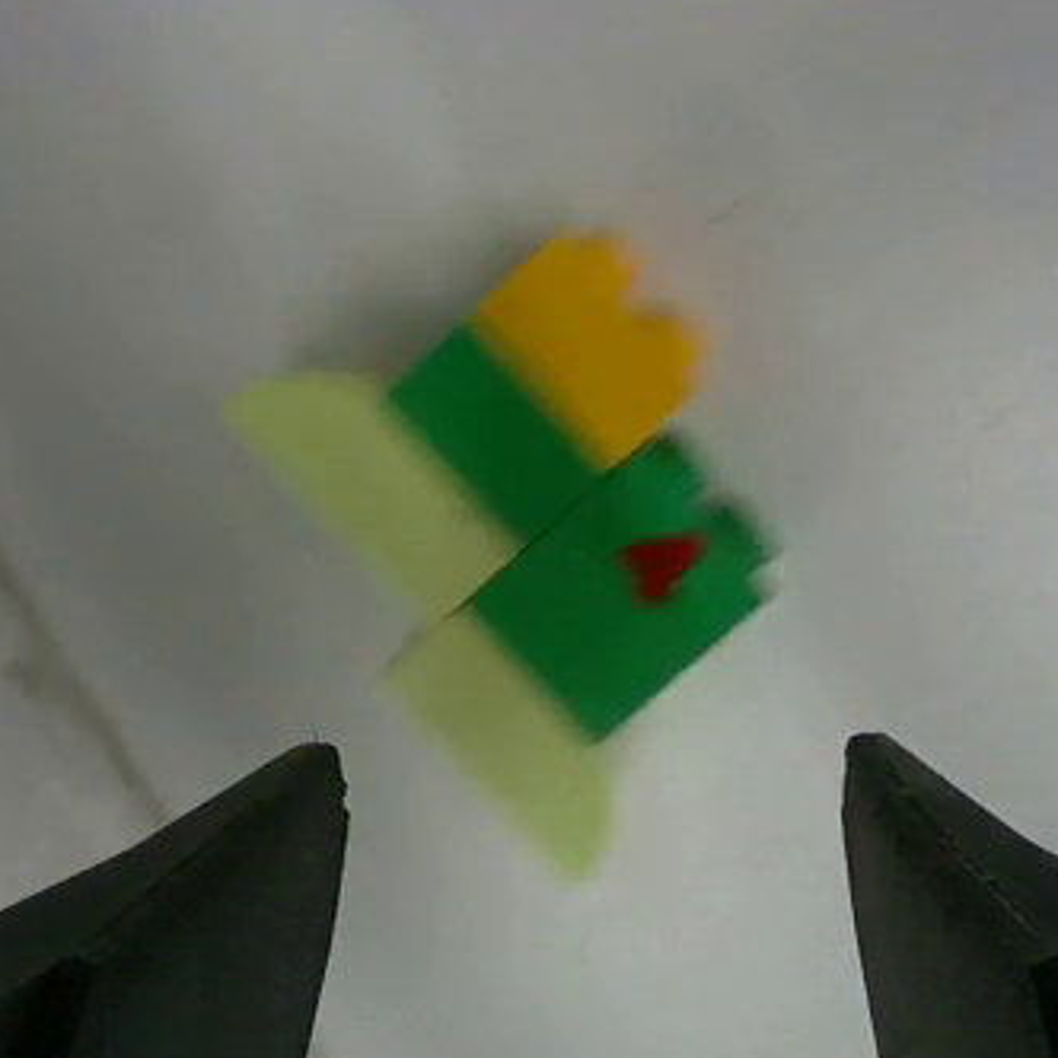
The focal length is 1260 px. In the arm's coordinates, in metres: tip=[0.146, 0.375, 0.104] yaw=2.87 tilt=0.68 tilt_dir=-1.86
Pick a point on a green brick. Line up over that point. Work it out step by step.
Green brick: at (473, 412)
Spot straight below the gripper: (600, 660)
Gap right in the picture ≈ -0.019 m
Gap up in the picture ≈ 0.039 m
Picture right, in the arm's axes = (cos(yaw), sin(yaw)) = (cos(2.87), sin(2.87)) = (-0.963, 0.268)
Picture up, in the arm's axes = (-sin(yaw), cos(yaw)) = (-0.268, -0.963)
Move = gap right × picture right + gap up × picture up = -0.019 × (-0.963, 0.268) + 0.039 × (-0.268, -0.963) = (0.008, -0.043) m
Target = tip + move = (0.146, 0.375) + (0.008, -0.043) = (0.154, 0.332) m
Distance to move = √(0.008² + (-0.043)²) = 0.044 m
Lined up already (within 0.02 m)? 0.044 ≥ 0.02, so no
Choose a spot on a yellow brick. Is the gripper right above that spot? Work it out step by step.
Yellow brick: at (613, 364)
Spot straight below the gripper: (600, 660)
Gap right in the picture ≈ 0.003 m
Gap up in the picture ≈ 0.046 m
Picture right, in the arm's axes = (cos(yaw), sin(yaw)) = (cos(2.87), sin(2.87)) = (-0.963, 0.268)
Picture up, in the arm's axes = (-sin(yaw), cos(yaw)) = (-0.268, -0.963)
Move = gap right × picture right + gap up × picture up = 0.003 × (-0.963, 0.268) + 0.046 × (-0.268, -0.963) = (-0.015, -0.043) m
Target = tip + move = (0.146, 0.375) + (-0.015, -0.043) = (0.131, 0.332) m
Distance to move = √((-0.015)² + (-0.043)²) = 0.046 m
Lined up (within 0.02 m)? 0.046 ≥ 0.02, so no
